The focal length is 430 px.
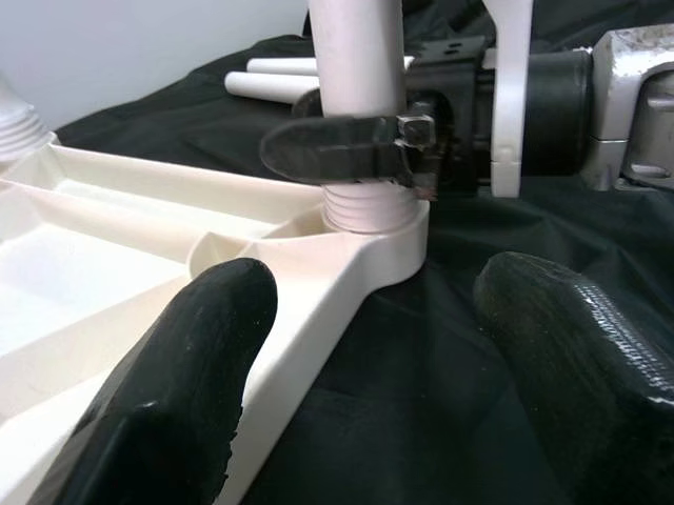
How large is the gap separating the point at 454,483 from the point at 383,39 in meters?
0.154

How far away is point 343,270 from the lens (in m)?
0.179

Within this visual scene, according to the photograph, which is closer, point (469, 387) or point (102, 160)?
point (469, 387)

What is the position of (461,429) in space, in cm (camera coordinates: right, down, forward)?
(4.5, 6.7, 15.8)

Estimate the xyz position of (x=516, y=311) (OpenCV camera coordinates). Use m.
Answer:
(0.034, 0.012, 0.082)

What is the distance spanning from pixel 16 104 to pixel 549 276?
39.4 centimetres

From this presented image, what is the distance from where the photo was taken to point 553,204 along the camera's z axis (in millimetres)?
254

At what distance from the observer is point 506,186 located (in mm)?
161

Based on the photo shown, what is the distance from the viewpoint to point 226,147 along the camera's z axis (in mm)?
378

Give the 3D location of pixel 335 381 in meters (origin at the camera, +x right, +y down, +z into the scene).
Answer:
(-0.003, 0.055, 0.179)

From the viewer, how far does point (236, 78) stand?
0.476 metres

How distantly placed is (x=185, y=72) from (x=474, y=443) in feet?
2.100

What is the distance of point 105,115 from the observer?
1.675ft

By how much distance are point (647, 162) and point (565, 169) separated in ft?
0.081

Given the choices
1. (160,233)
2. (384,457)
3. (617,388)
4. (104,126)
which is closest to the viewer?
(617,388)

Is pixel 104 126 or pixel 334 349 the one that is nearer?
pixel 334 349

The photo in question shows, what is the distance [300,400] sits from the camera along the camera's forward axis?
0.556 ft

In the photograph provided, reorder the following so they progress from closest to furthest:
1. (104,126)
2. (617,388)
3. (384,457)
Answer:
(617,388)
(384,457)
(104,126)

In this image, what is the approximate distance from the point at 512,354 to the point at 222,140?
363 millimetres

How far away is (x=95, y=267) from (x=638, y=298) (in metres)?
0.287

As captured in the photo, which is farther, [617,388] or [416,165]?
[416,165]

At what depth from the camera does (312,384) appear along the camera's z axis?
17.7cm

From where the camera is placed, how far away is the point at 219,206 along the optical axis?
0.259 metres
